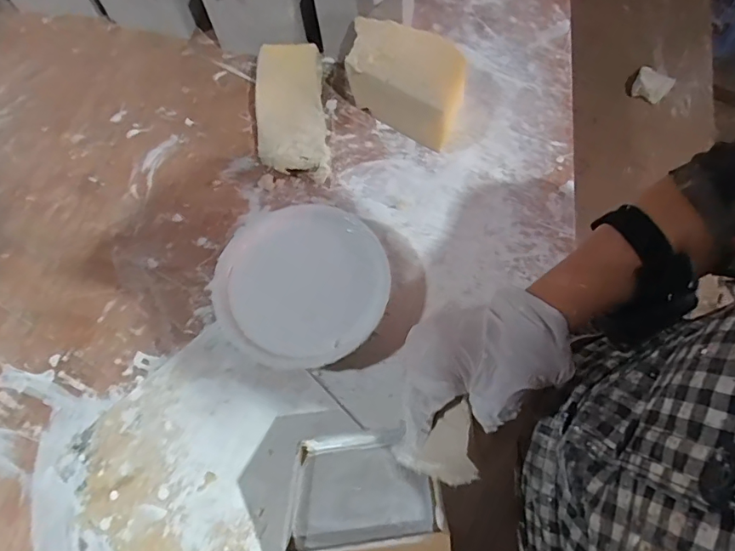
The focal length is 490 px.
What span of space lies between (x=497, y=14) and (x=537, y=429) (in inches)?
23.98

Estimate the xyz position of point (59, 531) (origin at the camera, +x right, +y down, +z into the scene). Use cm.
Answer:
(-28.0, 23.5, 47.9)

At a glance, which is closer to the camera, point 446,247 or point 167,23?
point 446,247

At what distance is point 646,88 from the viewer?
907 mm

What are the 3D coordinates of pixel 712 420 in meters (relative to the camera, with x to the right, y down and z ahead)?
(0.151, 0.063, 0.199)

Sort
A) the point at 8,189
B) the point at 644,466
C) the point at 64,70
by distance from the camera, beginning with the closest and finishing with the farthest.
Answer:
1. the point at 644,466
2. the point at 8,189
3. the point at 64,70

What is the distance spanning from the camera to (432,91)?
0.56 m

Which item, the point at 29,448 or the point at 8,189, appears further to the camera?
the point at 8,189

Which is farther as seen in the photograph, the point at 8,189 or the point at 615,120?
the point at 615,120

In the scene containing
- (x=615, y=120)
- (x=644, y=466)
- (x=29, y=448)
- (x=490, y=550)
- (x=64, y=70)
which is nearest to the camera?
(x=644, y=466)

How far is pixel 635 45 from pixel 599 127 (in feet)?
1.25

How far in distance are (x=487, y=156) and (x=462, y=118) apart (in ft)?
0.20

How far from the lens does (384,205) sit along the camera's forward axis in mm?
592

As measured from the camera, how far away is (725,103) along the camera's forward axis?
4.573 feet

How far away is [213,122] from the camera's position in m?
0.66

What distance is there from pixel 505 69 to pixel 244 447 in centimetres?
58.0

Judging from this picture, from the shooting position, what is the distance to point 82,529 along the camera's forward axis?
47.8 cm

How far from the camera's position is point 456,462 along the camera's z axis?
12.48 inches

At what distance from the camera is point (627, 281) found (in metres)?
0.31

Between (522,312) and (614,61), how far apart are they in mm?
1167

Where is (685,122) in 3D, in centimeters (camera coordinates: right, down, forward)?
(66.3, -31.8, 95.0)

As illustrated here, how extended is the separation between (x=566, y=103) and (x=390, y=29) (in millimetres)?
254

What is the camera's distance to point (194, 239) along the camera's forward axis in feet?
1.92
